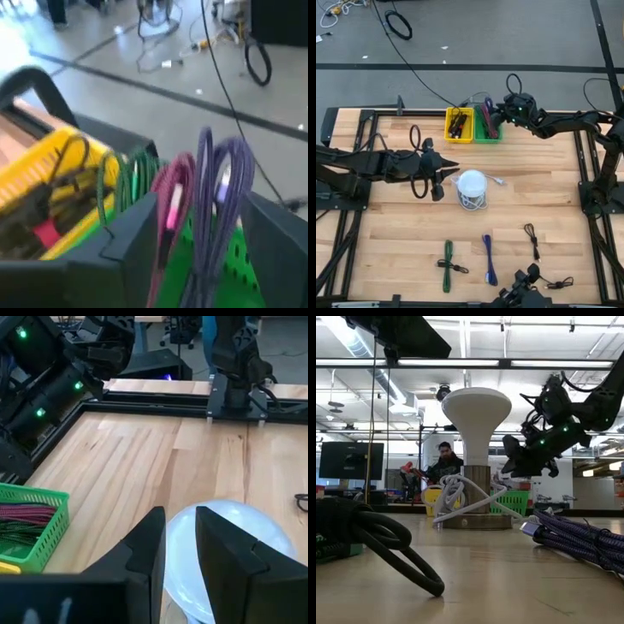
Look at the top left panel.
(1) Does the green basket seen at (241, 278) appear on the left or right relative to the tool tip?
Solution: right
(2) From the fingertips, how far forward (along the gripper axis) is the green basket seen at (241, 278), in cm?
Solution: 4.4 cm
